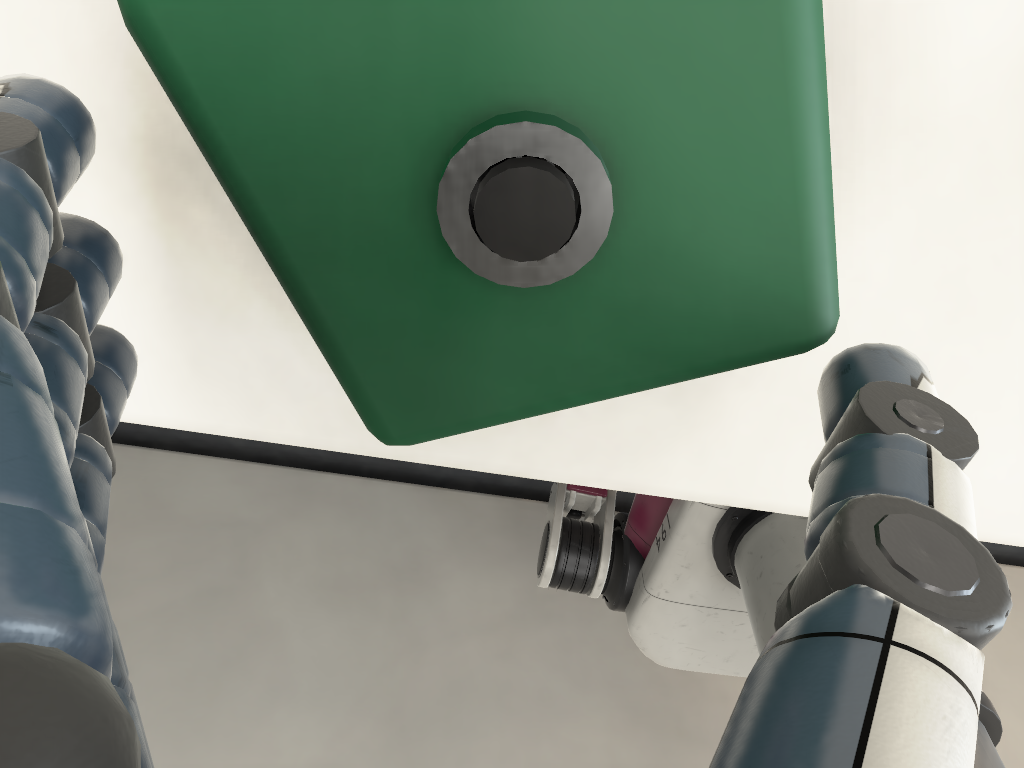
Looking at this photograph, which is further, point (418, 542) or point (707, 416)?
point (418, 542)

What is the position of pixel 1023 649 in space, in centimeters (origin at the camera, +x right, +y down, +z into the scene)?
(97.2, 50.5, 136.1)

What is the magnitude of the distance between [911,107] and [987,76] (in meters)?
0.016

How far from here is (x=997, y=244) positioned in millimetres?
186

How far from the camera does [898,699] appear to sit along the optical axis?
0.235ft

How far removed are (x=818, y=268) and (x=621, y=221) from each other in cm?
3.6

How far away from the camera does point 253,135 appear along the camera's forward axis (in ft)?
0.367

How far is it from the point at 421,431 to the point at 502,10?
0.082 meters

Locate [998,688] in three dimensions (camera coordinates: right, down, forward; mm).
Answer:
(870, 545, 1281)

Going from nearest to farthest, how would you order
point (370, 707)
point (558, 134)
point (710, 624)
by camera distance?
point (558, 134)
point (710, 624)
point (370, 707)

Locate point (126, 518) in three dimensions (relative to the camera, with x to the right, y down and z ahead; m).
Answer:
(-0.666, 0.233, 1.238)

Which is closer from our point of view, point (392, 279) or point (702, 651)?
point (392, 279)

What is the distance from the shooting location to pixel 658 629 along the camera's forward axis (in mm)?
855

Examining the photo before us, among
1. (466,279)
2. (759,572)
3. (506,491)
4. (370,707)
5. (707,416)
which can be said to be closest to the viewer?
(466,279)

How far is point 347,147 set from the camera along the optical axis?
0.370 ft

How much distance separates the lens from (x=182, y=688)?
103.2cm

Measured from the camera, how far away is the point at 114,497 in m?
1.267

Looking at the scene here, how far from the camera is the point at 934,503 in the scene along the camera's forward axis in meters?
0.099

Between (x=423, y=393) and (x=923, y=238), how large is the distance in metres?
0.137

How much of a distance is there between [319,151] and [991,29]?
0.146 meters

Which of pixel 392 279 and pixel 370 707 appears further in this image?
pixel 370 707

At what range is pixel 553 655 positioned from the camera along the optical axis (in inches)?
46.34

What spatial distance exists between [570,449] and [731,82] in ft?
0.475
